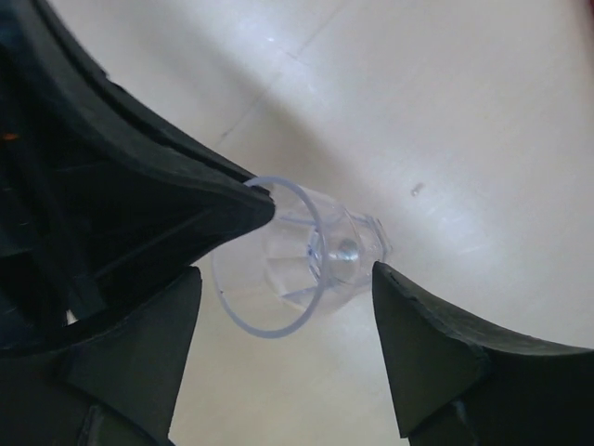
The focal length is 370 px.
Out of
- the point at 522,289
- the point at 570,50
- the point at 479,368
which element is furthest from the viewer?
the point at 522,289

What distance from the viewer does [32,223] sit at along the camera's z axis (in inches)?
3.48

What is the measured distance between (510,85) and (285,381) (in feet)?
1.000

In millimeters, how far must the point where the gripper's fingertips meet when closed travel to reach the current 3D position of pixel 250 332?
197

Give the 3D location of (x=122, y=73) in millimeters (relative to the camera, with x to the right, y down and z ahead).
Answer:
(-144, -124, 298)

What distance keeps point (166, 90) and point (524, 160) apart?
0.934ft

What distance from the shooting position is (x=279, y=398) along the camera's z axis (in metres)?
0.340

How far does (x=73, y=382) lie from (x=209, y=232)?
86 millimetres

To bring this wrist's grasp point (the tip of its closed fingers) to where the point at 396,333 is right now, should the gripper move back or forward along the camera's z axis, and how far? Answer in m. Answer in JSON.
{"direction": "back", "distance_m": 0.036}

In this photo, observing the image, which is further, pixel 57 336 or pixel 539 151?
pixel 539 151

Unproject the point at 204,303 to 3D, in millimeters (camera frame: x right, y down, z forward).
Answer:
(-85, 70, 330)

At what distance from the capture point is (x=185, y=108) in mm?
298

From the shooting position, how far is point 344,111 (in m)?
0.283

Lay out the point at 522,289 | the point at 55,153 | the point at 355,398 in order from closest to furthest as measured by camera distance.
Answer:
the point at 55,153, the point at 522,289, the point at 355,398

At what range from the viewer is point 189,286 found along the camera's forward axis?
0.133 meters

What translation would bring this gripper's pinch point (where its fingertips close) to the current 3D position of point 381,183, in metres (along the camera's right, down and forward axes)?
(0.071, -0.052, 0.141)

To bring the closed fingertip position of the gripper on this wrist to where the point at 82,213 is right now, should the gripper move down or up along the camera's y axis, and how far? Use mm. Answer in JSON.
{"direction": "up", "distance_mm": 23}

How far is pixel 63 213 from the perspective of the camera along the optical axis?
3.77 inches

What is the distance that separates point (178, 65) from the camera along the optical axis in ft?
0.957

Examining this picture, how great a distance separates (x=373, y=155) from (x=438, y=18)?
0.350 feet

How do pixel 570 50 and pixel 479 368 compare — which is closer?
pixel 479 368

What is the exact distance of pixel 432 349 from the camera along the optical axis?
0.083 metres

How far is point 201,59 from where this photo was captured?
0.288 m

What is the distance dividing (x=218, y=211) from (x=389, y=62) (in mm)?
200

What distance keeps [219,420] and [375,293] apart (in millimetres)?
285

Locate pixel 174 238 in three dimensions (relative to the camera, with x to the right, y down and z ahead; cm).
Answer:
(-4.7, 0.5, 13.7)

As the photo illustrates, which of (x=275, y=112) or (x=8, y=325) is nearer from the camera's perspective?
(x=8, y=325)
